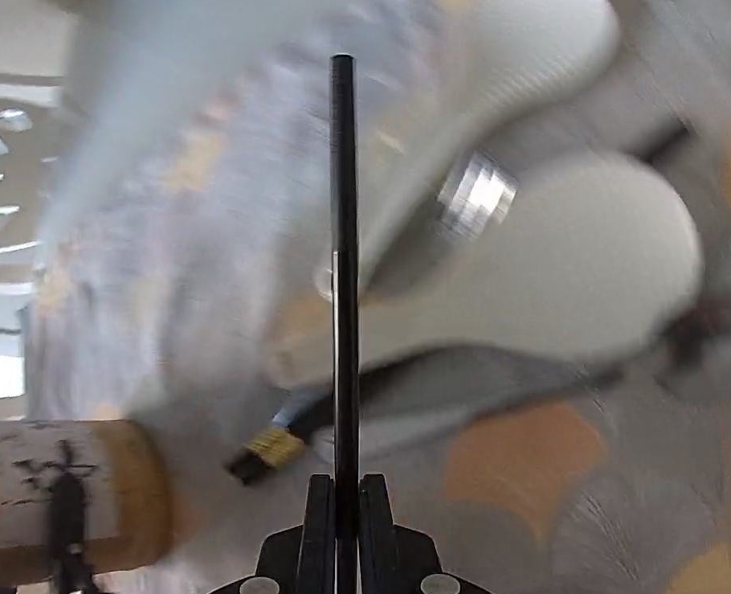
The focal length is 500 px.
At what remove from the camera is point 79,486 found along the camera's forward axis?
20.4cm

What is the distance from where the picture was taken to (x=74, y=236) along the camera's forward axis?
36.5 centimetres

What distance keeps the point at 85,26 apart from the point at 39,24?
0.594 feet

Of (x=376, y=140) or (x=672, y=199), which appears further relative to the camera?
(x=376, y=140)

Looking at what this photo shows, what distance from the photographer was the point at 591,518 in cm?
14.2

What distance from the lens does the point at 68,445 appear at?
218mm

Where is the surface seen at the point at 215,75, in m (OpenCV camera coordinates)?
(-0.097, -0.152, 0.301)

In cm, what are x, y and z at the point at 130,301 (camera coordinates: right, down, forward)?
(-15.2, -0.1, 29.7)

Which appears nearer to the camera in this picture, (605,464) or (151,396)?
(605,464)

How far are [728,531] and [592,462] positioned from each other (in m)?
0.057

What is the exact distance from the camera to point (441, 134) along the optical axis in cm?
19.9

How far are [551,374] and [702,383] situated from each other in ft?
0.177

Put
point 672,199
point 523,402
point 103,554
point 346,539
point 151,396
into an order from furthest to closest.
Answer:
1. point 151,396
2. point 103,554
3. point 523,402
4. point 672,199
5. point 346,539

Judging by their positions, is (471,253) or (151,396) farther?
(151,396)

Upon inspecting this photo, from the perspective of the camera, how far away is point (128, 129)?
1.163 ft

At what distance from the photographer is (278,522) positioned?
205 millimetres

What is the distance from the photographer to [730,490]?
0.119 m

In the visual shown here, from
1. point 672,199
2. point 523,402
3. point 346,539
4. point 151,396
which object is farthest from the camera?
point 151,396

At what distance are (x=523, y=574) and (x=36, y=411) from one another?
15.86 inches

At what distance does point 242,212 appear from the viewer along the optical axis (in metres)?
0.252

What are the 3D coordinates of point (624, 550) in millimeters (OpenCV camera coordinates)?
(89, 81, 133)

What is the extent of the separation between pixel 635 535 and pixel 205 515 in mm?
203

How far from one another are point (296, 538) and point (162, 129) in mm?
316
